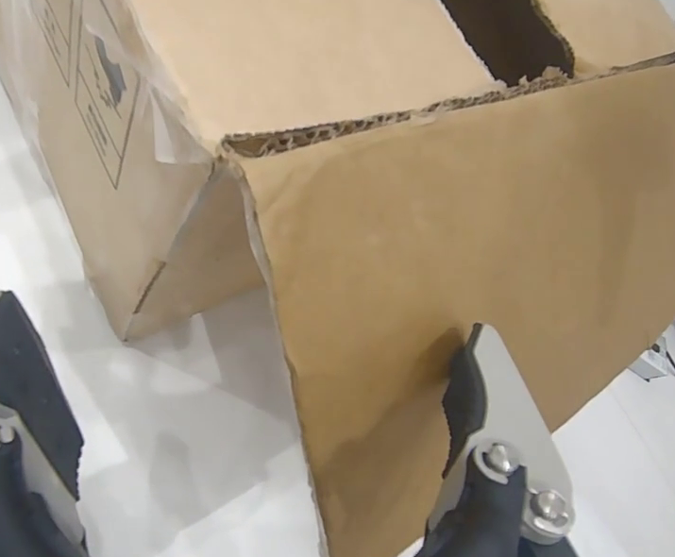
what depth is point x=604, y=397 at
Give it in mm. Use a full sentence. Seen from the camera, point x=604, y=397 lies at a depth of 1436 millimetres.
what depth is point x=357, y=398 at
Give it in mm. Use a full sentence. Seen from the camera, point x=357, y=398 lies at a depth of 117 millimetres.
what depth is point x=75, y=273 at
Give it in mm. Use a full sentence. Seen from the camera, point x=75, y=273 lies at a depth of 206 millimetres.
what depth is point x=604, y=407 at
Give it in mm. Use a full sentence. Seen from the camera, point x=604, y=407 lies at a depth of 1425 millimetres.
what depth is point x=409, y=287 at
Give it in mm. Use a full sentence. Seen from the camera, point x=409, y=287 lies at a depth of 121 millimetres.
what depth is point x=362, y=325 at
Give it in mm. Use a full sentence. Seen from the camera, point x=362, y=325 lies at a depth of 113 millimetres.
